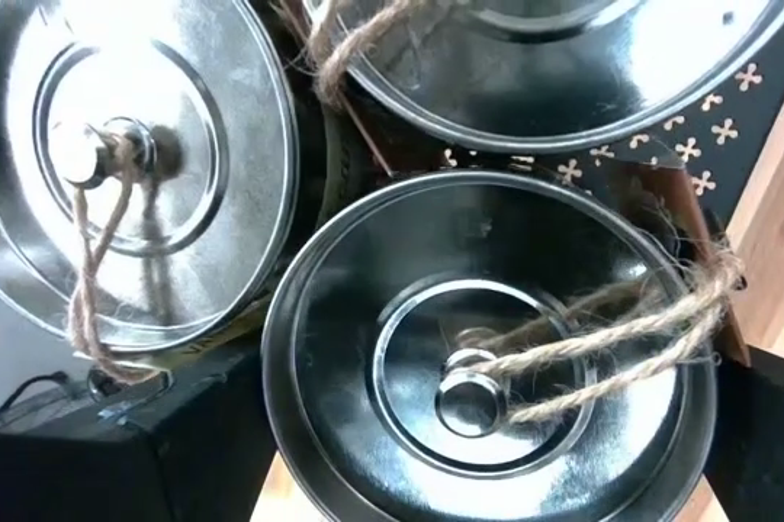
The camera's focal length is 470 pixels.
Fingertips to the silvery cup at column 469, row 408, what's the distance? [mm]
30

